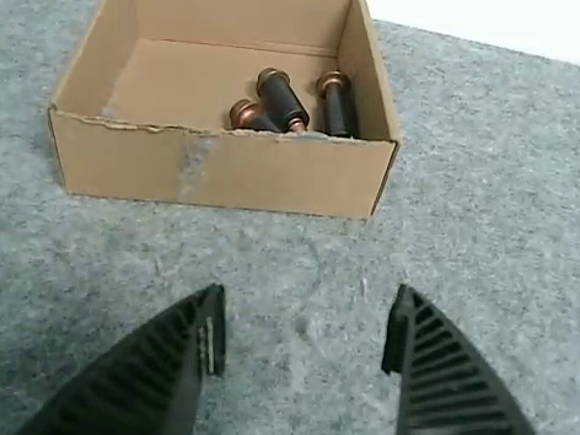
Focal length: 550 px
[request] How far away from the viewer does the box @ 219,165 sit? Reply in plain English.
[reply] The estimated depth of the box @ 219,165 from the camera is 244 mm.
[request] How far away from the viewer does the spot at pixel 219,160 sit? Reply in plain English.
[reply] The estimated depth of the spot at pixel 219,160 from the camera is 242 mm.
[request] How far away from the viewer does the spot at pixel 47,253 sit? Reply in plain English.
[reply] The estimated depth of the spot at pixel 47,253 from the camera is 235 mm.
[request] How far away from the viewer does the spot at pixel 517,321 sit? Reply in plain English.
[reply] The estimated depth of the spot at pixel 517,321 from the camera is 246 mm.
